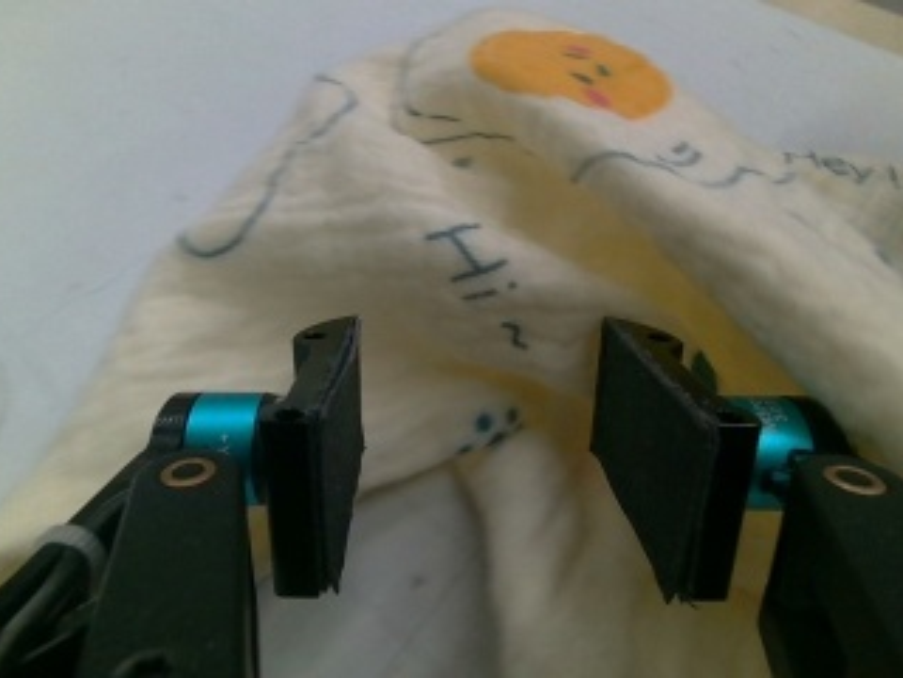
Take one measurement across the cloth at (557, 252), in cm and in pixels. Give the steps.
Physical span ~ 9.9 cm
Edge pixels: (490, 578), (602, 38)
Apparent span = sqrt((602 - 490)**2 + (578 - 38)**2) = 551 px
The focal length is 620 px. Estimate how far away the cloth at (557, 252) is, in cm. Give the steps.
Distance from the camera = focal length * physical span / apparent span = 620 * 9.9 / 551 = 11.1 cm
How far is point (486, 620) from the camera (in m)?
0.11
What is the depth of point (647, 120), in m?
0.10
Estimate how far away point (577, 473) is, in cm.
11.0
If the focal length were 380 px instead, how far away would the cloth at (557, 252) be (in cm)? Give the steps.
Distance from the camera = focal length * physical span / apparent span = 380 * 9.9 / 551 = 6.8 cm
